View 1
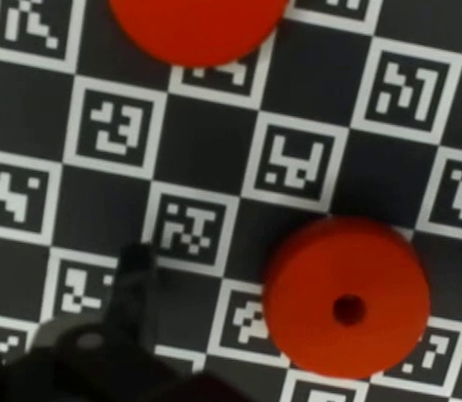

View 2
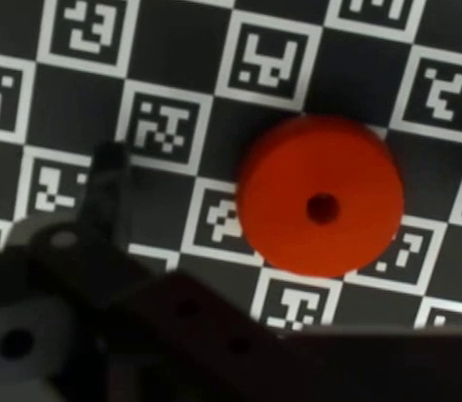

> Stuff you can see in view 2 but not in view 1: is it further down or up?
down
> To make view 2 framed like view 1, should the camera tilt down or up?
up
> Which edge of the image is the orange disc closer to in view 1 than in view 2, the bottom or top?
bottom
